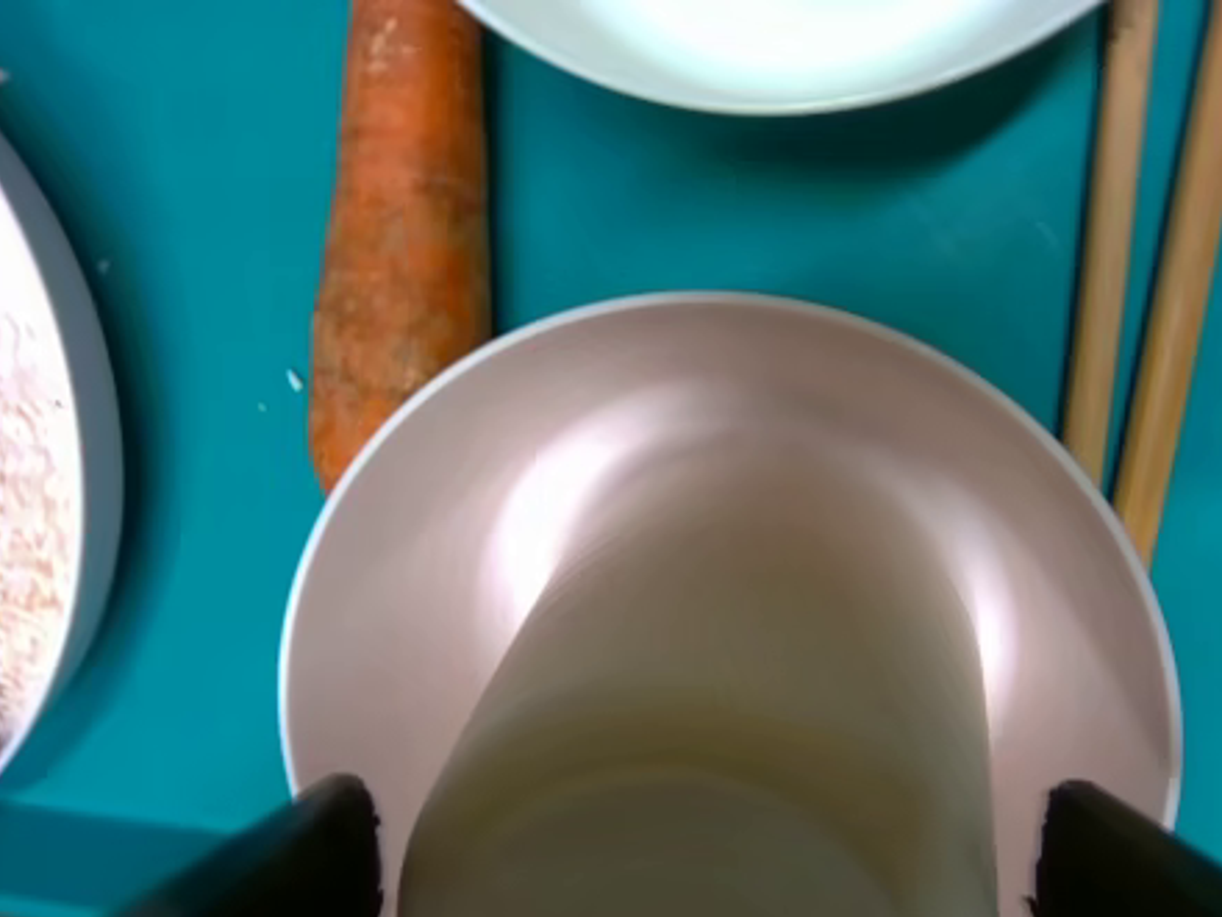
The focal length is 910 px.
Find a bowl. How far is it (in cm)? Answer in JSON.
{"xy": [679, 418], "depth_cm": 12.8}
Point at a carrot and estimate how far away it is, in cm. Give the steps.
Location: (401, 318)
Edges: (328, 240), (486, 250)
Size in the image = sqrt((486 - 328)^2 + (250 - 240)^2) = 158 px
Physical size: about 2.4 cm
Distance = focal length * physical size / size in the image = 910 * 2.4 / 158 = 13.8 cm
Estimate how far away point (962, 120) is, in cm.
14.7
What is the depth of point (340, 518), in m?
0.12
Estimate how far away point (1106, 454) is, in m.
0.15
